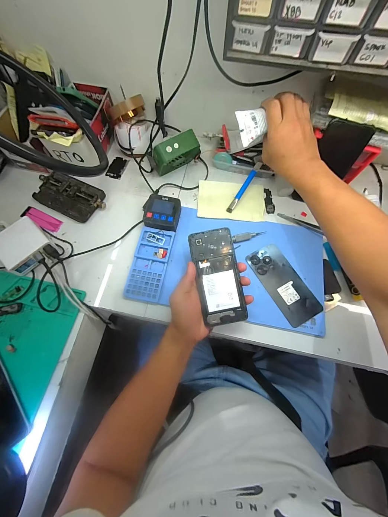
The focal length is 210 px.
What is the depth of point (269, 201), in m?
0.497
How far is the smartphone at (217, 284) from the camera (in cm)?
36.6
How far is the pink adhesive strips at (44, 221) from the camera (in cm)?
48.3
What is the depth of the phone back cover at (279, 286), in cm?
41.9
